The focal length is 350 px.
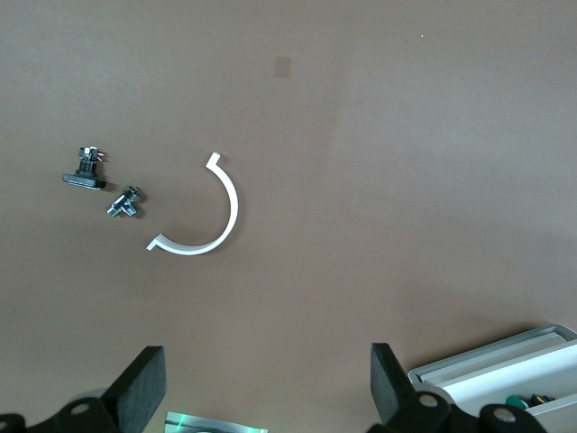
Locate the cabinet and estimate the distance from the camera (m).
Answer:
(505,375), 0.538 m

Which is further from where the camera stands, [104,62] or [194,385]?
[194,385]

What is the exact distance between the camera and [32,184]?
567 millimetres

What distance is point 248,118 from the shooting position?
54.5 cm

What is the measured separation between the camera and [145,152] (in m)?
0.556

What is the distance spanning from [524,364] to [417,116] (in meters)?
0.417

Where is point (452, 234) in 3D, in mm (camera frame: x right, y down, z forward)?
(270, 24, 584)

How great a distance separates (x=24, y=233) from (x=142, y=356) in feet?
1.946

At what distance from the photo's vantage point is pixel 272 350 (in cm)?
62.9

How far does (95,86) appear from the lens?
535mm

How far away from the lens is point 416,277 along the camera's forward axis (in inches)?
23.60

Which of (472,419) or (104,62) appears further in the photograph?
(104,62)

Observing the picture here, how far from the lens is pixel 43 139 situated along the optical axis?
1.810ft

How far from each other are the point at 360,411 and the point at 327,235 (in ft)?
1.146

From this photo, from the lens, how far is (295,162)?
0.560 metres

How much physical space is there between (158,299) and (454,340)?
53.2 centimetres

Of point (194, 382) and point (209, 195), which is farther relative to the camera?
point (194, 382)

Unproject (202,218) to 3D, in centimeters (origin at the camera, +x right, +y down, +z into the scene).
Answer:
(-14.7, -0.3, 57.8)
